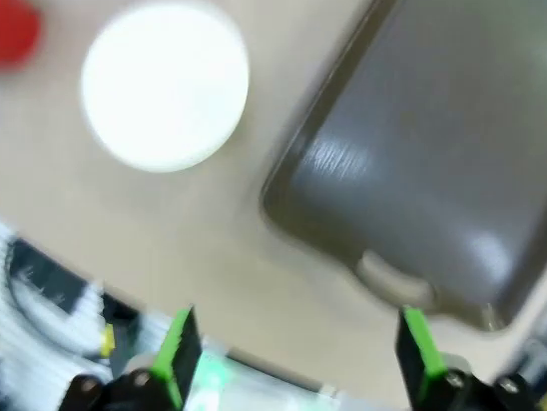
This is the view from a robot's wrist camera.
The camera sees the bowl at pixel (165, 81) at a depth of 22.4 centimetres.
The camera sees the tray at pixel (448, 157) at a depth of 28.7 centimetres.
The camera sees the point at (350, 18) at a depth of 26.5 centimetres.
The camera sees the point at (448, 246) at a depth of 30.5 centimetres.
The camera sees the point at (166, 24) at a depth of 21.4 centimetres.
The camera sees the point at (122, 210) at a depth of 29.1 centimetres.
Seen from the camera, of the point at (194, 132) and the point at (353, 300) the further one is the point at (353, 300).
